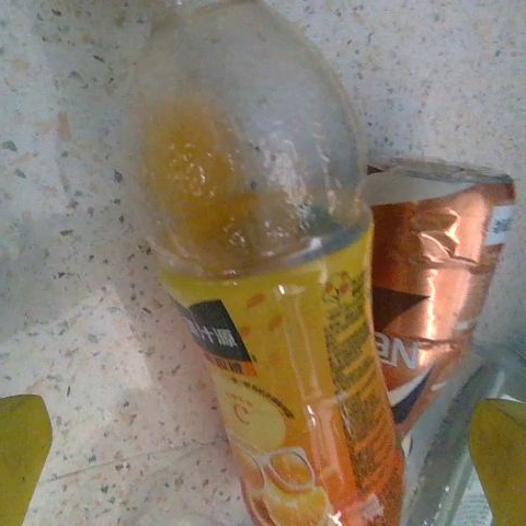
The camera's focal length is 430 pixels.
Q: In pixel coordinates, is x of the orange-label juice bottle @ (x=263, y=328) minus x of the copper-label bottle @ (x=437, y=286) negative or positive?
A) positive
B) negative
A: B
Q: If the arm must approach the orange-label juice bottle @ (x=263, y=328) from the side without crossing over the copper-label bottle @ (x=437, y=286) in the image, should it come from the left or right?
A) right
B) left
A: B
